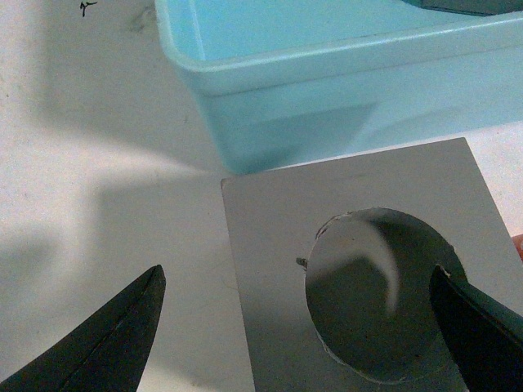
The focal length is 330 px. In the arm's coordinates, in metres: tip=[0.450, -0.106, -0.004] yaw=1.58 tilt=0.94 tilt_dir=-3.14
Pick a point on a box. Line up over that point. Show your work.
Box: at (302, 81)
Spot straight below the gripper: (289, 269)
Gap right in the picture ≈ 0.004 m
Gap up in the picture ≈ 0.061 m
Picture right, in the arm's axes = (cos(yaw), sin(yaw)) = (cos(1.58), sin(1.58)) = (-0.009, 1.000)
Picture up, in the arm's axes = (-sin(yaw), cos(yaw)) = (-1.000, -0.009)
Move = gap right × picture right + gap up × picture up = 0.004 × (-0.009, 1.000) + 0.061 × (-1.000, -0.009) = (-0.061, 0.003) m
Target = tip + move = (0.450, -0.106) + (-0.061, 0.003) = (0.389, -0.103) m
Distance to move = √((-0.061)² + 0.003²) = 0.061 m
Lined up before moving (within 0.02 m)? 0.061 ≥ 0.02, so no
